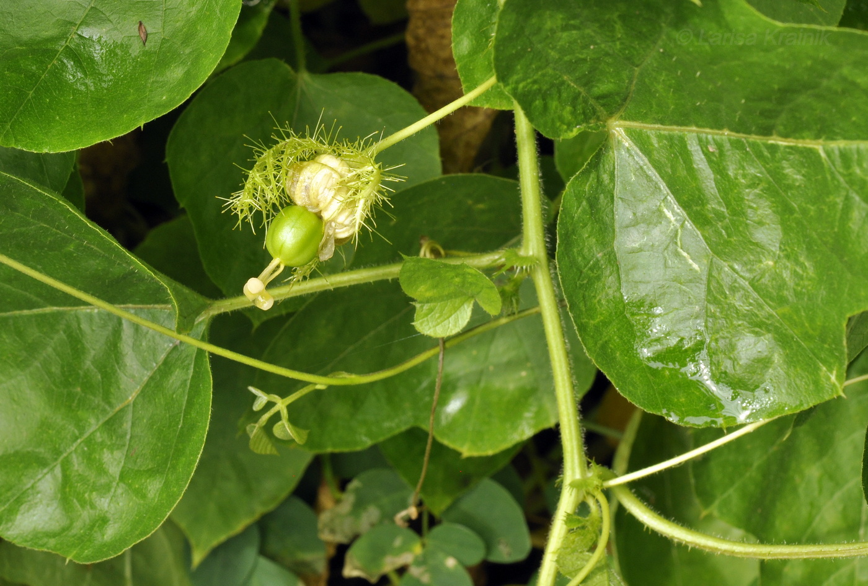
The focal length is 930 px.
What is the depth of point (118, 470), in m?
0.18
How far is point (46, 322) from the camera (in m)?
0.18
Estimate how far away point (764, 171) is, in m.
0.16
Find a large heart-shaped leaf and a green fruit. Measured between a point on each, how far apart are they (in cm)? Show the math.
Large heart-shaped leaf: at (254, 121), depth ≈ 20.5 cm
Green fruit: at (294, 236), depth ≈ 15.3 cm
Offset in the image plane ≈ 3.3 cm
Depth offset = 20.5 − 15.3 = 5.2 cm
Straight-line distance = √(offset in the image plane² + depth offset²) = √(3.3² + 5.2²) = 6.2 cm
